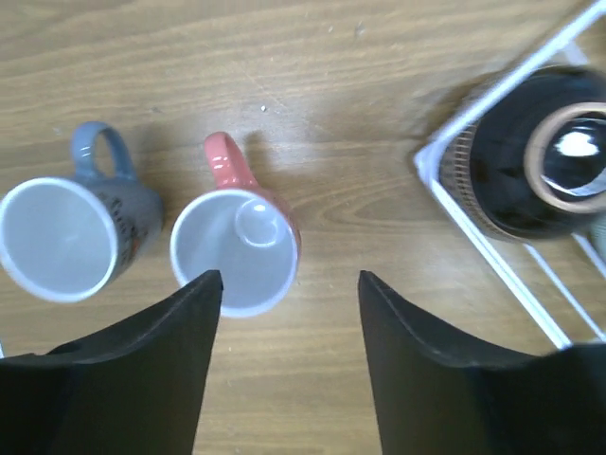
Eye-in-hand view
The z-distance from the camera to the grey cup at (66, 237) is 22 centimeters.
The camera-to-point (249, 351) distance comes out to 31 centimeters.
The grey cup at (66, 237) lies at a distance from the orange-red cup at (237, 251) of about 10 centimeters.
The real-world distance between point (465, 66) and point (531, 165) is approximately 10 centimeters.
